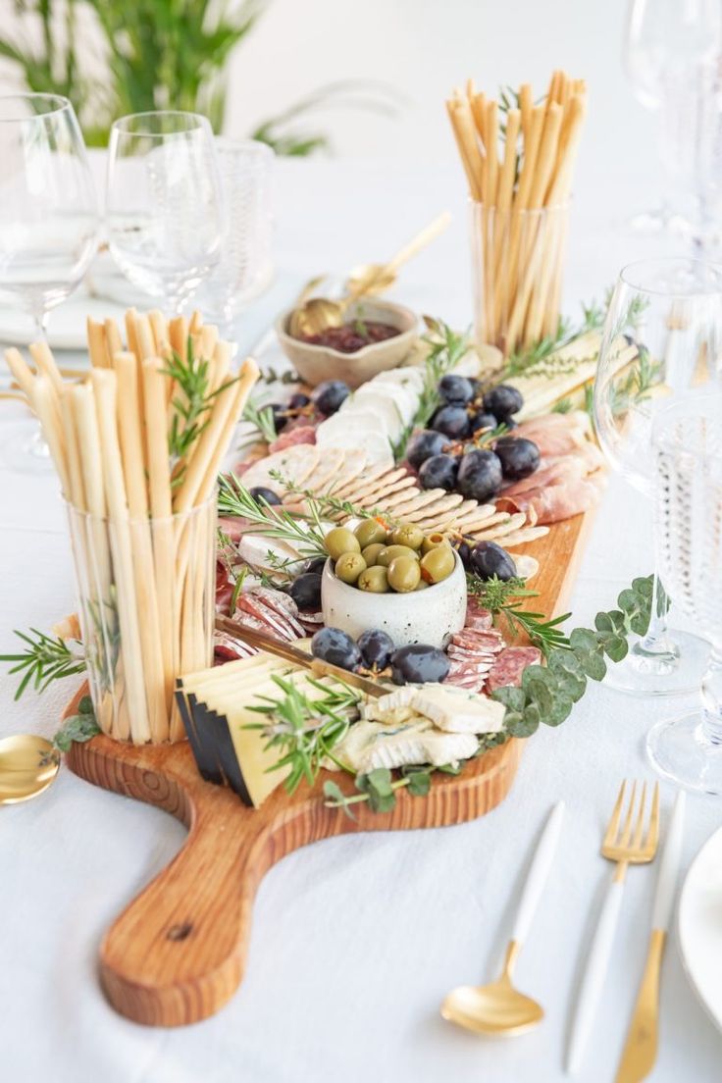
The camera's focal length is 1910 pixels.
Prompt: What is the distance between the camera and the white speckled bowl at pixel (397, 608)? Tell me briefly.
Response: 1053 mm, roughly.

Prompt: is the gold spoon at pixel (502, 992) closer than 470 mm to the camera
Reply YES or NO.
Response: NO.

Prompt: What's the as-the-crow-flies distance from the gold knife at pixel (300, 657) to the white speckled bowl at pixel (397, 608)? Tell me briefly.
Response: 61 mm

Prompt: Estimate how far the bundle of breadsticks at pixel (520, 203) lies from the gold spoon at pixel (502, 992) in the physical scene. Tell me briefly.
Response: The distance is about 755 mm.

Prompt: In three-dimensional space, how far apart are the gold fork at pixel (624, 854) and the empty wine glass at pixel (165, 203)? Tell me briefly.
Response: Estimated: 620 mm.

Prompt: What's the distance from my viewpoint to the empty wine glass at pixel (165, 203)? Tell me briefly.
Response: Close to 1349 mm.

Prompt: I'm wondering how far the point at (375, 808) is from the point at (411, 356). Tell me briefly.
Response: ~590 mm

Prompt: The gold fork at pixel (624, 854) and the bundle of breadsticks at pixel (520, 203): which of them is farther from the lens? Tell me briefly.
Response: The bundle of breadsticks sits farther back.

